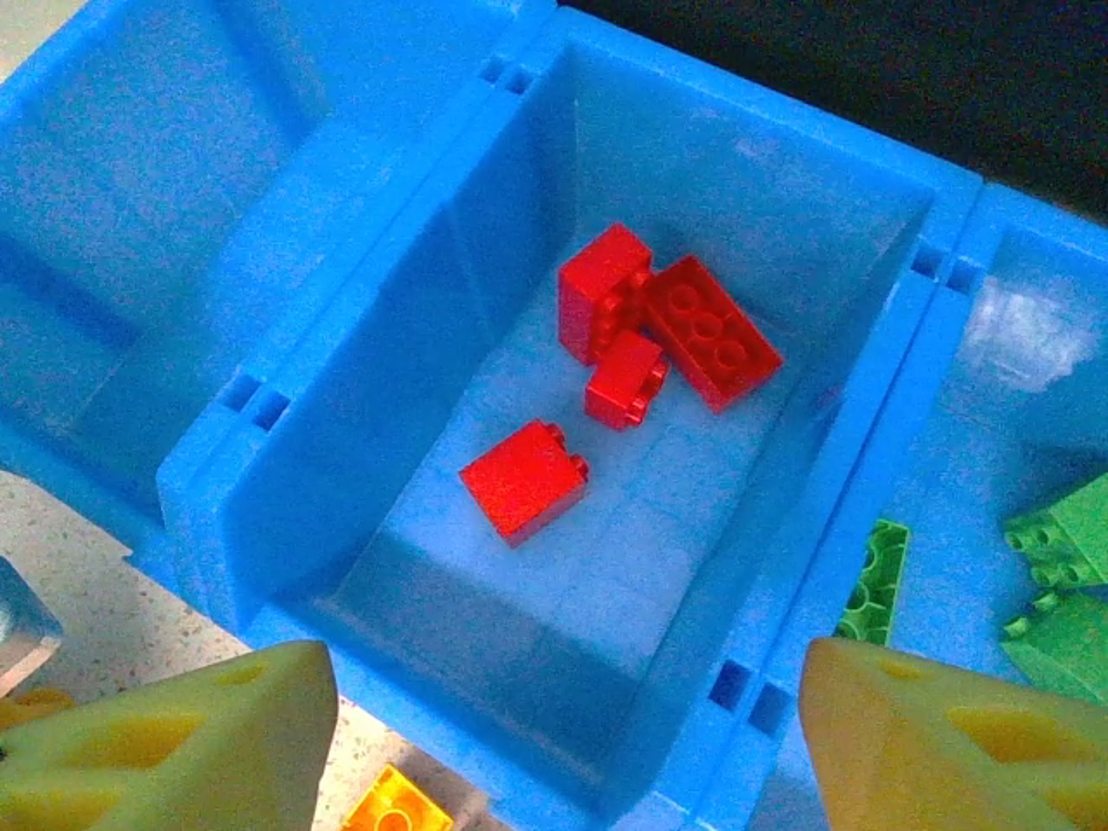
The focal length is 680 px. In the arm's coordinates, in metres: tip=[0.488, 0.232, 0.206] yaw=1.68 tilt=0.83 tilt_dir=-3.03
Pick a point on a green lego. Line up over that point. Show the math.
Green lego: pixel (1060, 644)
Where the gripper would land: (570, 679)
Offset right in the image ≈ 0.177 m
Offset up in the image ≈ 0.009 m
Image right, in the arm's axes = (cos(yaw), sin(yaw)) = (cos(1.68), sin(1.68)) = (-0.109, 0.994)
Image up, in the arm's axes = (-sin(yaw), cos(yaw)) = (-0.994, -0.109)
Move = offset right × image right + offset up × image up = 0.177 × (-0.109, 0.994) + 0.009 × (-0.994, -0.109) = (-0.028, 0.175) m
Target = tip + move = (0.488, 0.232) + (-0.028, 0.175) = (0.460, 0.407) m
Length of the move = √((-0.028)² + 0.175²) = 0.177 m
Lined up before the move (within 0.02 m)? 0.177 ≥ 0.02, so no
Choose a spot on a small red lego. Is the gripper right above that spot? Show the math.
Small red lego: pixel (629, 376)
Where the gripper would land: (570, 679)
Offset right in the image ≈ 0.025 m
Offset up in the image ≈ 0.113 m
Image right, in the arm's axes = (cos(yaw), sin(yaw)) = (cos(1.68), sin(1.68)) = (-0.109, 0.994)
Image up, in the arm's axes = (-sin(yaw), cos(yaw)) = (-0.994, -0.109)
Move = offset right × image right + offset up × image up = 0.025 × (-0.109, 0.994) + 0.113 × (-0.994, -0.109) = (-0.115, 0.013) m
Target = tip + move = (0.488, 0.232) + (-0.115, 0.013) = (0.373, 0.245) m
Length of the move = √((-0.115)² + 0.013²) = 0.116 m
Lined up (within 0.02 m)? 0.116 ≥ 0.02, so no
